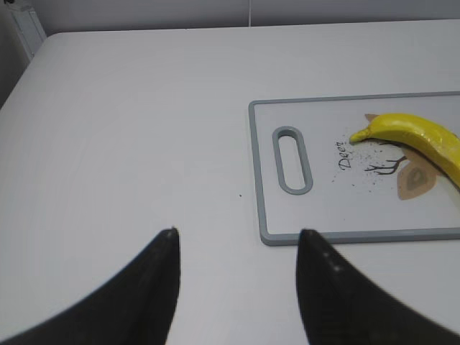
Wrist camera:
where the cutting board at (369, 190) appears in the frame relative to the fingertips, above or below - Above
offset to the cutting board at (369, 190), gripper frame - Right: 15.5 centimetres, then down: 10.1 centimetres, then forward: 27.0 centimetres
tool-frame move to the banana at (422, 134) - Right: 22.2 centimetres, then down: 4.5 centimetres, then forward: 30.7 centimetres
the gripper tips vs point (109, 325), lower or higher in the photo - Higher
